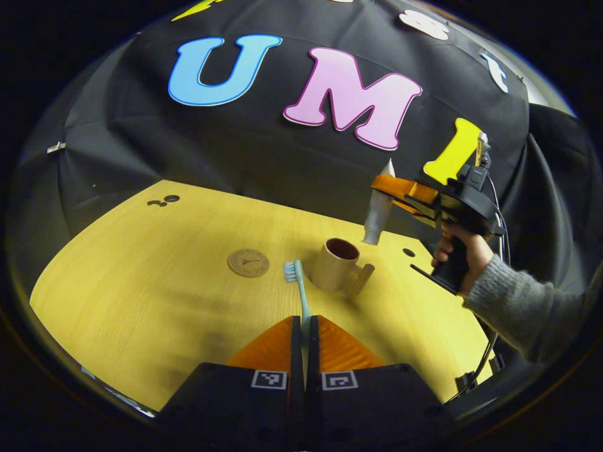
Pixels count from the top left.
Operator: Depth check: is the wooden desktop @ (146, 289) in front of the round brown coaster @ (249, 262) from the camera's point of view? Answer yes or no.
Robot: yes
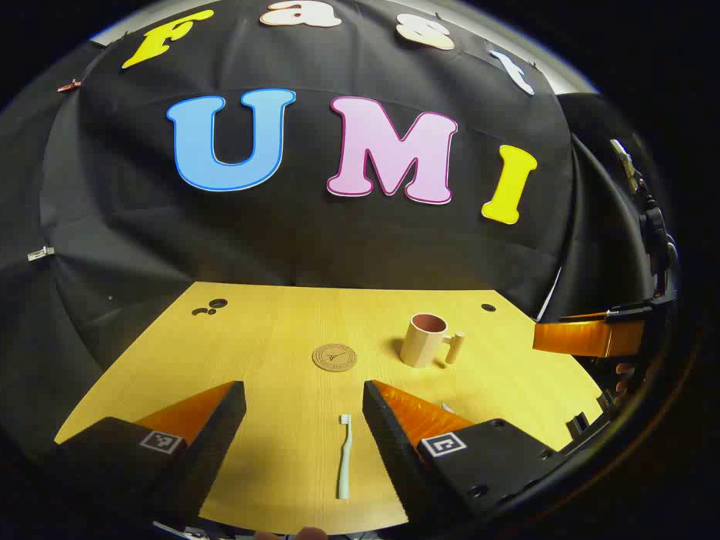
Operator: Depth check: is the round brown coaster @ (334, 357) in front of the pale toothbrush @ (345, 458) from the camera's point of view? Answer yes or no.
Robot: no
